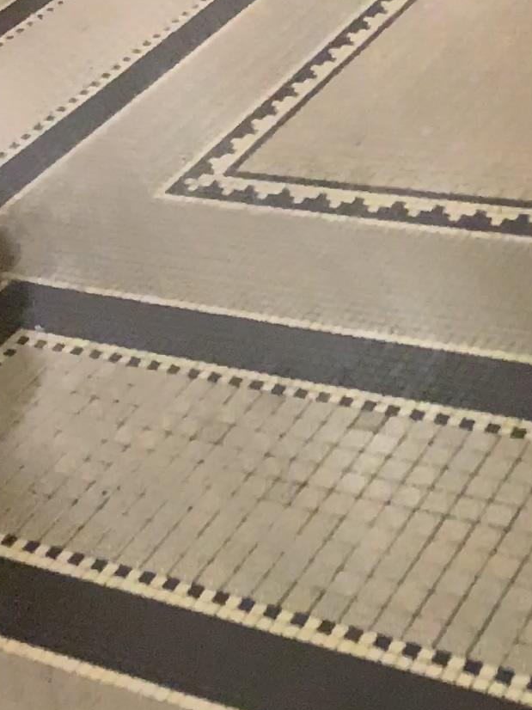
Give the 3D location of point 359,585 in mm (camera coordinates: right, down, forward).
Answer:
(117, 288, 1691)

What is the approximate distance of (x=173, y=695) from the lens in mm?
1615

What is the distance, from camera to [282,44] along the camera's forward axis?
3.21 m

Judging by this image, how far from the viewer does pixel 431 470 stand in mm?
1844

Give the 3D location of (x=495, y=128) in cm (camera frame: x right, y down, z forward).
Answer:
(43, -42, 262)

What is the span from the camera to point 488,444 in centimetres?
186

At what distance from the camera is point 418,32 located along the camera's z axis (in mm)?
3094

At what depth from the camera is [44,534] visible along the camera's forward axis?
192 centimetres

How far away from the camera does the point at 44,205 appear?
2794 millimetres

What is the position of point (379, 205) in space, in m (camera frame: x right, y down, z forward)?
(0.20, -0.26, 2.48)

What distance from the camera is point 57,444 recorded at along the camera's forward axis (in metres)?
2.10

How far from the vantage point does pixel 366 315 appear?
2205 millimetres
